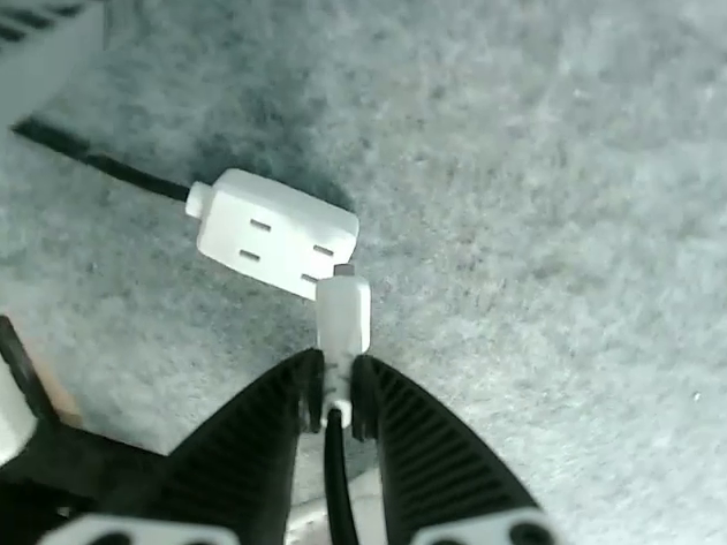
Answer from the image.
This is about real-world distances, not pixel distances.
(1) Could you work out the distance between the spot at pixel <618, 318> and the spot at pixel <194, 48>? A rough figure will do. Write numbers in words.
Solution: Eighteen centimetres
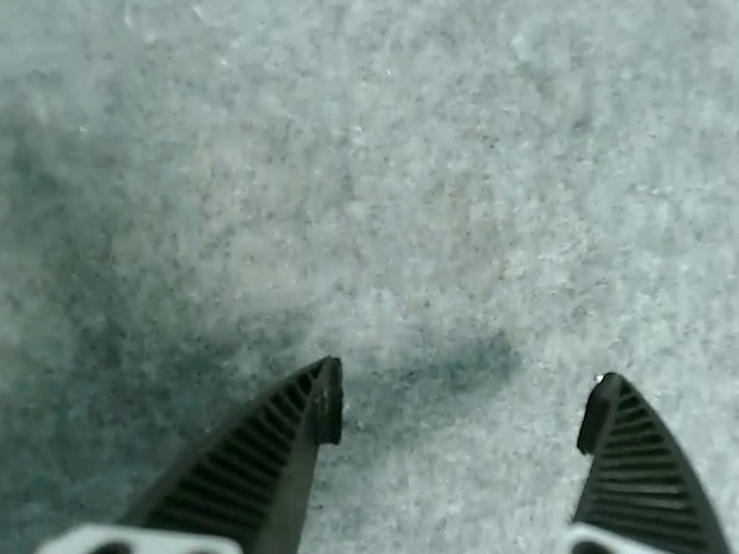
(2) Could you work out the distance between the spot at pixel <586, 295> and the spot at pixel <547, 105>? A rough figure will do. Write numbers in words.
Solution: Five centimetres
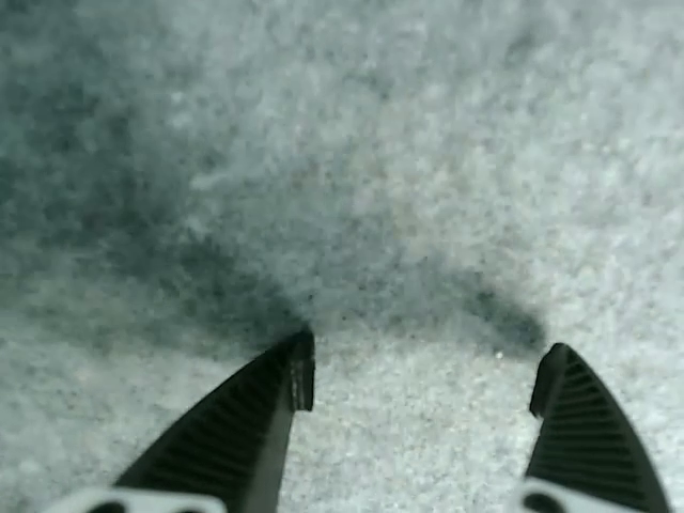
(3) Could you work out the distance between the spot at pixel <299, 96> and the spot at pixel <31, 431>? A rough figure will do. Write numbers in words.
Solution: Twelve centimetres
